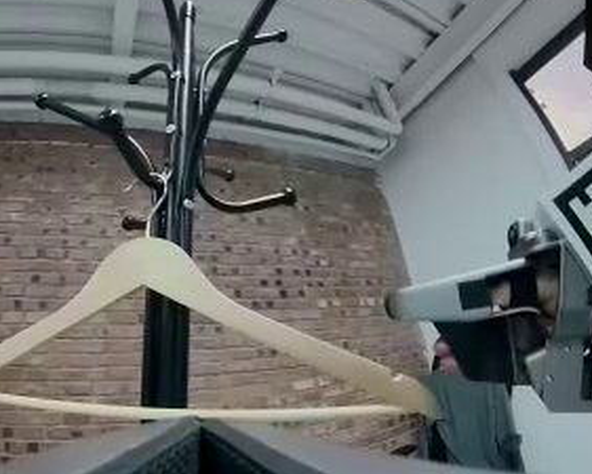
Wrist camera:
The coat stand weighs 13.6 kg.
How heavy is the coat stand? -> The coat stand weighs 13.6 kg.
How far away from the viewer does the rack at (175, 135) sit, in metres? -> Around 0.35 m.
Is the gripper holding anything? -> No, the gripper doesn't appear to be holding anything.
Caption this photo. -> A pale hanger hangs from a black coat stand in a room with a white ceiling.
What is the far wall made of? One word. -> Brick
